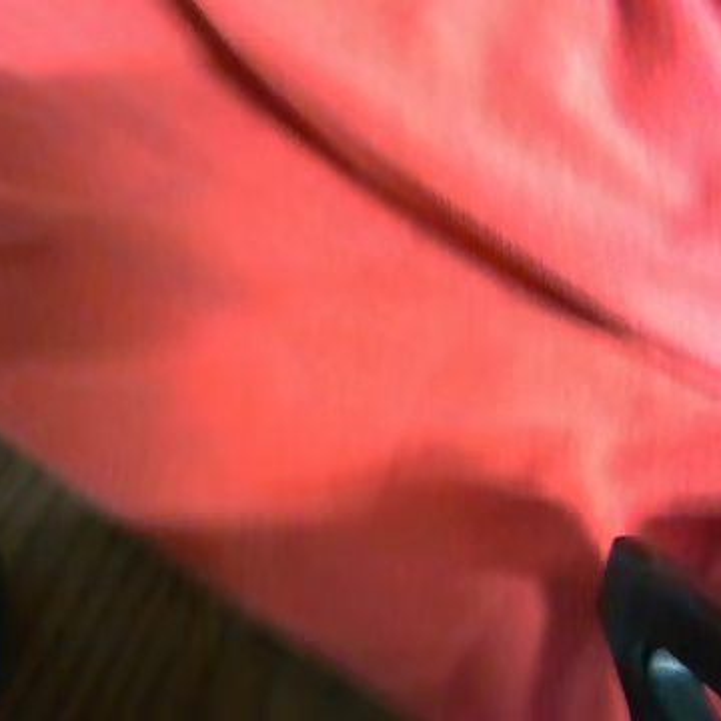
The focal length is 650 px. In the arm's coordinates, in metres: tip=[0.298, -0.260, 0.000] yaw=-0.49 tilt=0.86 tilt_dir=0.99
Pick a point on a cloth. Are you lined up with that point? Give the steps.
Cloth: pixel (325, 257)
Where the gripper would land if it went straight down: (293, 599)
Gap right in the image ~ 0.005 m
Gap up in the image ~ 0.059 m
Image right, in the arm's axes = (cos(yaw), sin(yaw)) = (cos(-0.49), sin(-0.49)) = (0.882, -0.471)
Image up, in the arm's axes = (-sin(yaw), cos(yaw)) = (0.471, 0.882)
Move = gap right * image right + gap up * image up = 0.005 * (0.882, -0.471) + 0.059 * (0.471, 0.882) = (0.032, 0.050) m
New position = tip + move = (0.298, -0.260) + (0.032, 0.050) = (0.330, -0.210) m
Length of the move = sqrt(0.032**2 + 0.050**2) = 0.059 m
Lined up (within 0.02 m)? 0.059 >= 0.02, so no
